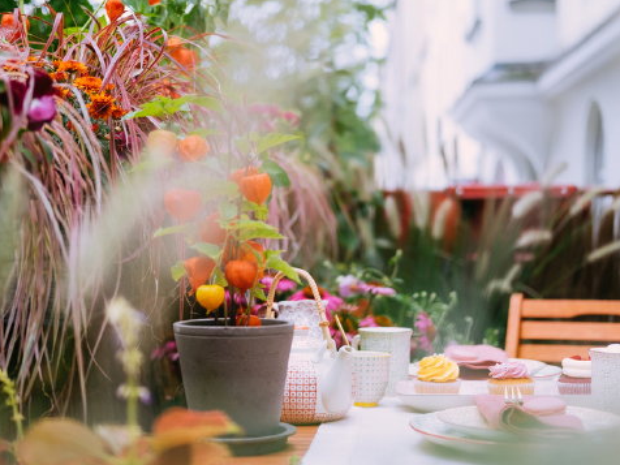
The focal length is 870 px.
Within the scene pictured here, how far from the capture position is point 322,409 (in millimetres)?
1188

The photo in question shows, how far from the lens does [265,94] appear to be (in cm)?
245

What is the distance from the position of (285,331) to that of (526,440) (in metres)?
0.61

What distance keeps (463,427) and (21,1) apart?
99cm

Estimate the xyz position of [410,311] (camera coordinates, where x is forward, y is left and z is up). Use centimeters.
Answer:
(275, -32, -25)

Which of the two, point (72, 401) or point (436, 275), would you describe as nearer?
point (72, 401)

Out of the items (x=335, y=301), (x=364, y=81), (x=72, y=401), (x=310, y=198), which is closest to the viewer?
(x=72, y=401)

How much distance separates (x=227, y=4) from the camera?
2.43 meters

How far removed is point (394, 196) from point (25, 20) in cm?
239

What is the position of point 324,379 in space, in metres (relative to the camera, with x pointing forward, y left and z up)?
(1.18, -0.02, -0.20)

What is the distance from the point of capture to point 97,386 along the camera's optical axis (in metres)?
1.34

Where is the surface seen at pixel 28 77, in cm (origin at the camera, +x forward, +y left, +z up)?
(95, 31, 17)

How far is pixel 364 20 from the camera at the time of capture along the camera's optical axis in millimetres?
5350

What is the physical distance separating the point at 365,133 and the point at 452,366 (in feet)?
22.7

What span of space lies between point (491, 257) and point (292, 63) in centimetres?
278

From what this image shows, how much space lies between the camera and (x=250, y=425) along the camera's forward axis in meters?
1.00

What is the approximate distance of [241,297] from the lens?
1.06 metres

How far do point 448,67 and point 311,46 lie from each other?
3776mm

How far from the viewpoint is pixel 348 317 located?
2051mm

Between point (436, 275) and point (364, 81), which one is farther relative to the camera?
point (364, 81)

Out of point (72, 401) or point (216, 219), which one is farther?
point (72, 401)

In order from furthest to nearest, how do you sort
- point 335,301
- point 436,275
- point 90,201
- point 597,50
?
point 597,50, point 436,275, point 335,301, point 90,201

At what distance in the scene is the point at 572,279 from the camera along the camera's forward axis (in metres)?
3.37
